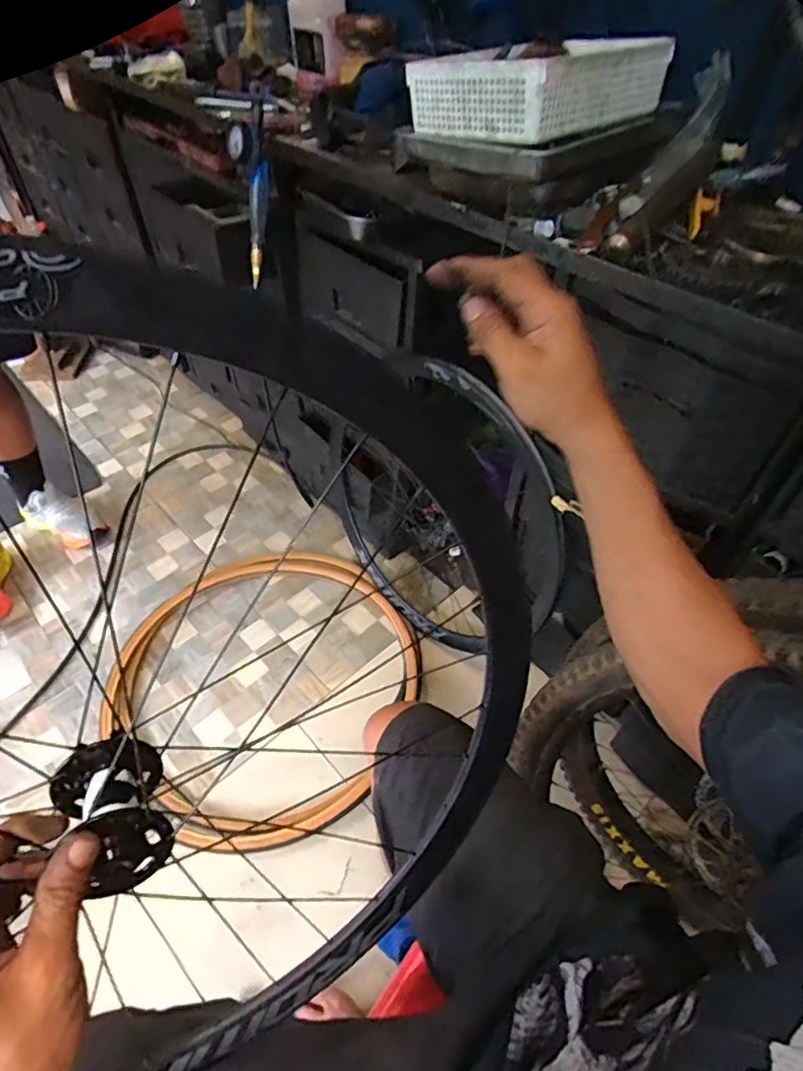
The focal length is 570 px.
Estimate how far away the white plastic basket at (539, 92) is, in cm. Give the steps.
Opposite edges: (410, 106), (665, 80)
Physical span ~ 38.8 cm
Apparent span = sqrt((665 - 410)**2 + (106 - 80)**2) = 256 px
Depth = focal length * physical span / apparent span = 570 * 38.8 / 256 = 86.4 cm
